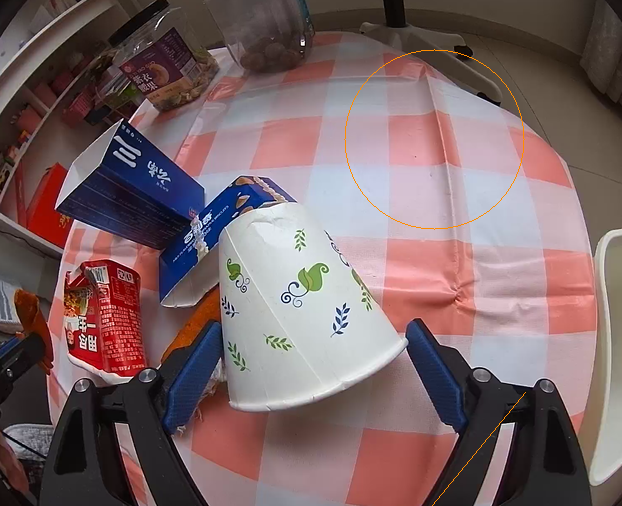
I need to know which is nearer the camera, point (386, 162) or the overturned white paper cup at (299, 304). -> I'd say the overturned white paper cup at (299, 304).
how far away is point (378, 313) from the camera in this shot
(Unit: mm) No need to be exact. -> Depth: 96 mm.
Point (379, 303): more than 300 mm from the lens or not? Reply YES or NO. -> NO
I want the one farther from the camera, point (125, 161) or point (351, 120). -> I think point (351, 120).
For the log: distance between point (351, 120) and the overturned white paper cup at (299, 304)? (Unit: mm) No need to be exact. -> About 167 mm.
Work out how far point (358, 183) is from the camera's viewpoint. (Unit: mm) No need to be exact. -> That's 168 mm.
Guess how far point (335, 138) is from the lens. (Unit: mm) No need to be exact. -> 188 mm.
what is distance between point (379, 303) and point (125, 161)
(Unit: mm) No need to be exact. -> 164 mm
